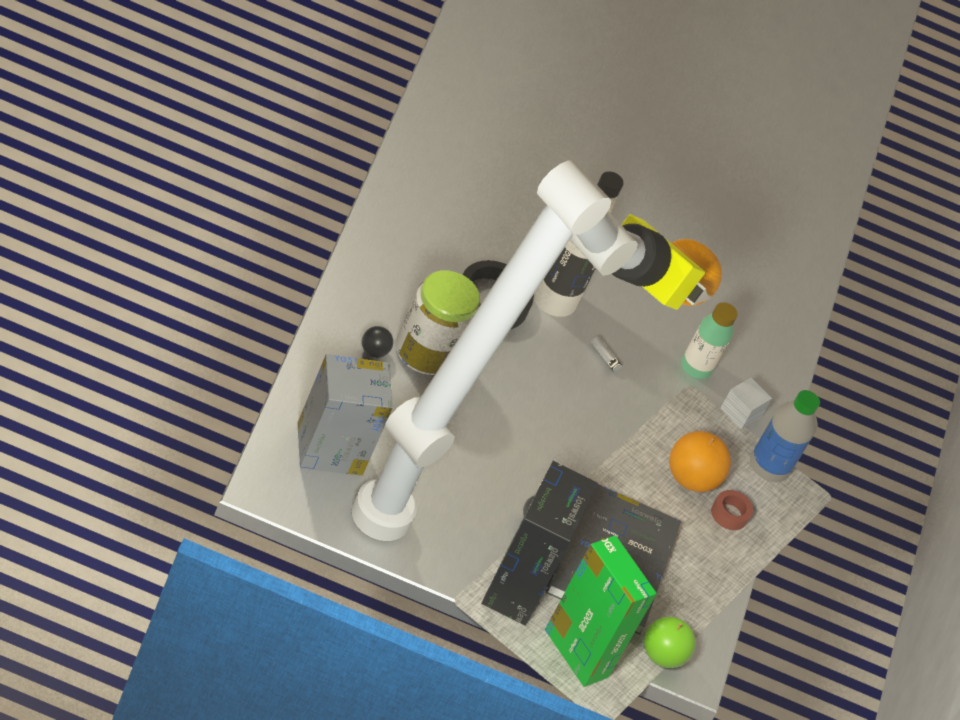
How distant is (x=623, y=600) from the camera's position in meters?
3.844

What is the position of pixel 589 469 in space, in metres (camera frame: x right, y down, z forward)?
(0.136, 0.136, 4.180)

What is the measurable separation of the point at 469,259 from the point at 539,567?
22.78 inches

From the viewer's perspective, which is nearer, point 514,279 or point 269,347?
point 514,279

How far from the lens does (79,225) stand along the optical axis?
5034 millimetres

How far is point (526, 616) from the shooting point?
13.052 feet

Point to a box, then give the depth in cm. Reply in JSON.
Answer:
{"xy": [600, 611], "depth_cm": 388.8}

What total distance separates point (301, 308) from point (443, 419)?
4.004 feet

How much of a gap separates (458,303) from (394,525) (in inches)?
12.19

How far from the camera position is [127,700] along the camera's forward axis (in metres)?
3.707

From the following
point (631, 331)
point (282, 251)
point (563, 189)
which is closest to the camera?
point (563, 189)

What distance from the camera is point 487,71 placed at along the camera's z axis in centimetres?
458.7

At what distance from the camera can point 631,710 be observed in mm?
4761

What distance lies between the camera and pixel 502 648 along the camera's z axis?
15.626ft

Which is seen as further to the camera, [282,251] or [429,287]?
[282,251]

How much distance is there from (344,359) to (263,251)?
1144 millimetres

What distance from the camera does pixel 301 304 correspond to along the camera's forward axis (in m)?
5.066

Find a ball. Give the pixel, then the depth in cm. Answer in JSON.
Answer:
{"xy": [377, 341], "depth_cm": 416.3}

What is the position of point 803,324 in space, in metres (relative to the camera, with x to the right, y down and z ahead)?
(0.429, -0.047, 4.457)
